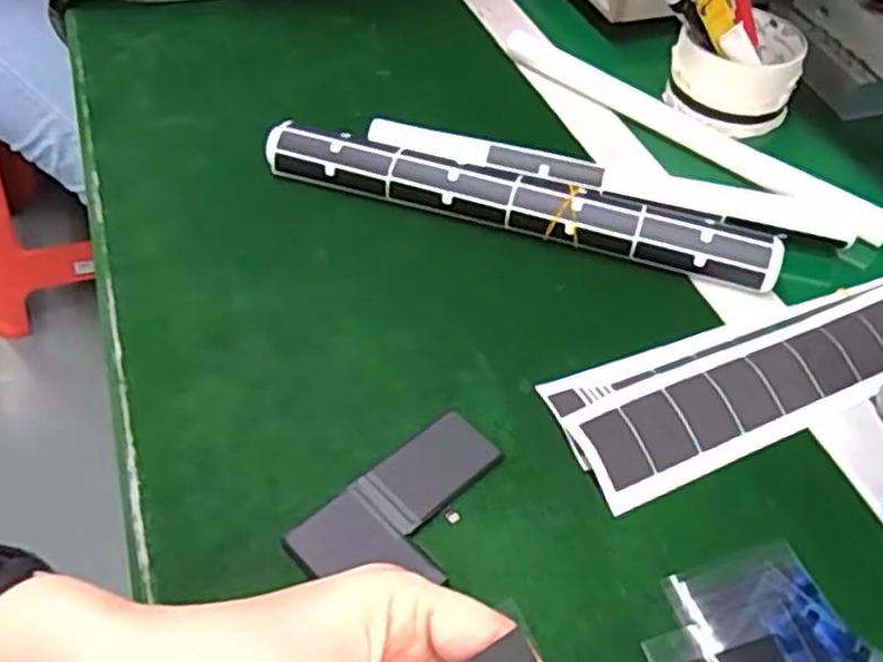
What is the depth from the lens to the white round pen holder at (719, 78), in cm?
57.7
